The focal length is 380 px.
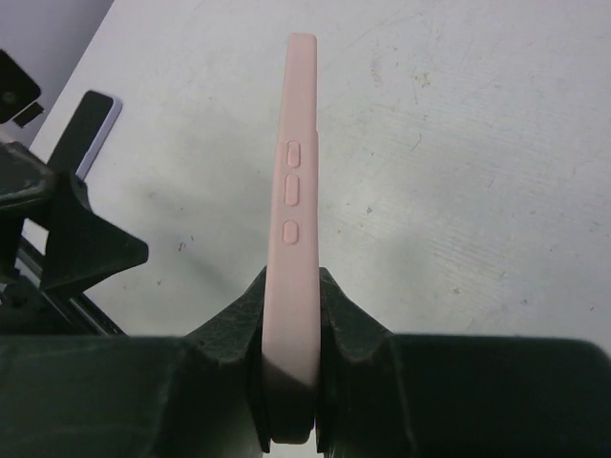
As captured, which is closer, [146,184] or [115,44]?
[146,184]

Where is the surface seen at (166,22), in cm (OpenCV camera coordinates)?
(-18.5, -27.8, 50.4)

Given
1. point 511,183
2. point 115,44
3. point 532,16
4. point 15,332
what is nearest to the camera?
point 511,183

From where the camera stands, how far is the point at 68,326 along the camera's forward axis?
1.375ft

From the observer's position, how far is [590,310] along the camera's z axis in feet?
0.774

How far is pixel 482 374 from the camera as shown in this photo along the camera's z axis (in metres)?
0.032

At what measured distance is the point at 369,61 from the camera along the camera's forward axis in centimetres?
35.4

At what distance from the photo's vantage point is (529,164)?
0.273 m

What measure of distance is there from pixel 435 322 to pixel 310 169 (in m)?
0.208

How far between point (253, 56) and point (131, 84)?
0.191 m

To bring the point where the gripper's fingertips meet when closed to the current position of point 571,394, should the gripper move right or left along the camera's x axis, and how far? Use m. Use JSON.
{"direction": "right", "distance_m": 0.025}

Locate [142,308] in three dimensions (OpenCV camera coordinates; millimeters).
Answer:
(-166, 84, 386)

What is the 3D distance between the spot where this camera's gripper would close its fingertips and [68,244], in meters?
0.178

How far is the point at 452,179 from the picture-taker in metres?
0.293

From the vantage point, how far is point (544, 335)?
242mm

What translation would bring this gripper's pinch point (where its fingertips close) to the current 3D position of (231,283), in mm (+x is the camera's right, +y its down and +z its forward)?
(-64, 33, 201)

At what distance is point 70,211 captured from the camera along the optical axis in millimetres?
256

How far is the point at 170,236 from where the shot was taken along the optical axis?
15.65 inches

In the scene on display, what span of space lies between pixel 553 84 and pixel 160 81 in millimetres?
424

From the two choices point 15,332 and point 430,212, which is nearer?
point 430,212

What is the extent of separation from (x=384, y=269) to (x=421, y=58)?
0.629 feet

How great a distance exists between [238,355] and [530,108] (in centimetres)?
30.8

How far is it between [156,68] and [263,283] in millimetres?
466

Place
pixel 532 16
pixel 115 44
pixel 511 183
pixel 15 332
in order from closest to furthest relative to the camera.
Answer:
1. pixel 511 183
2. pixel 532 16
3. pixel 15 332
4. pixel 115 44

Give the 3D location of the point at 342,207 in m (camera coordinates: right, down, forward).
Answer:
(0.033, -0.017, 0.325)

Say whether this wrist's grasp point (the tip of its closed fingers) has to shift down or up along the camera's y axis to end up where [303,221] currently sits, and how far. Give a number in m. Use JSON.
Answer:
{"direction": "up", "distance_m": 0.020}
